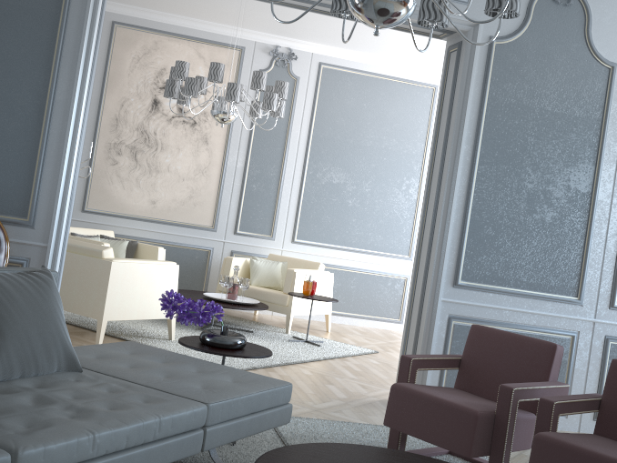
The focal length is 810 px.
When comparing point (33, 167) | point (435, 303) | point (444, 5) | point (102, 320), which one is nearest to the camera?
point (444, 5)

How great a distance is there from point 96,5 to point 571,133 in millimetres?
2765

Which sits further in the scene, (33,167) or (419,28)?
(419,28)

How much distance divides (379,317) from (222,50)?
3.13 m

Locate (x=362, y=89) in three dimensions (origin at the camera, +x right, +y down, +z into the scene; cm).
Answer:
(55, -145, 818)

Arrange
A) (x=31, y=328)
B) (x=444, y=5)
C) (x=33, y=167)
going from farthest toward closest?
(x=33, y=167)
(x=444, y=5)
(x=31, y=328)

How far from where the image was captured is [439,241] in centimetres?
456

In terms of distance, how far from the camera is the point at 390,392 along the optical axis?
3.46 metres

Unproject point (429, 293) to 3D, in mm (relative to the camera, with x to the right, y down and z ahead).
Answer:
(684, 347, 4573)

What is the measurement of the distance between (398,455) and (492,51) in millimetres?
2611

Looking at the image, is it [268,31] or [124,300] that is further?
[268,31]

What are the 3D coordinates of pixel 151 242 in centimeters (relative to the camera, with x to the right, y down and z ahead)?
(-151, 10, 776)

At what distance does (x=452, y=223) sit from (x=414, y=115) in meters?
3.95

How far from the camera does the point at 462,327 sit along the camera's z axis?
4.61 m

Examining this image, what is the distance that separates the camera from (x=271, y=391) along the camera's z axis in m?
2.94

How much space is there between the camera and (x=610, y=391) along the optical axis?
3.25m

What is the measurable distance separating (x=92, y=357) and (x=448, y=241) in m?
2.24

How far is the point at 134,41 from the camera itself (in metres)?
7.63

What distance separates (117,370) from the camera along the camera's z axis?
282 cm

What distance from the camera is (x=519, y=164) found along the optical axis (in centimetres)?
464

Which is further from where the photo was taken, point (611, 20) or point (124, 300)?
point (124, 300)

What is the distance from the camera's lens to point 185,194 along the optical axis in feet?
25.6

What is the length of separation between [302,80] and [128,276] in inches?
137
